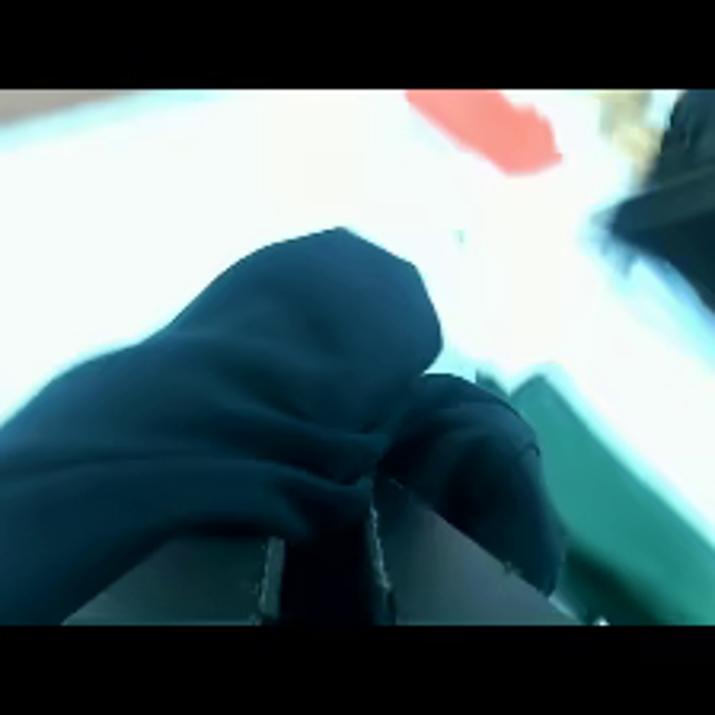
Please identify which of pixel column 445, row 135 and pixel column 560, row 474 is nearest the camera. pixel column 560, row 474
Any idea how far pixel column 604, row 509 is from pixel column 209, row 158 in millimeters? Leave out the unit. 516
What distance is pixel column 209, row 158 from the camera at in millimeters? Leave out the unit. 793
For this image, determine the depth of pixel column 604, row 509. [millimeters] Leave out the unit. 674
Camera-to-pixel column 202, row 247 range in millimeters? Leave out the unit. 717
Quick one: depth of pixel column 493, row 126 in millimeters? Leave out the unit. 1134
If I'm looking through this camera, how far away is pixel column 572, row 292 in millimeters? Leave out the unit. 950
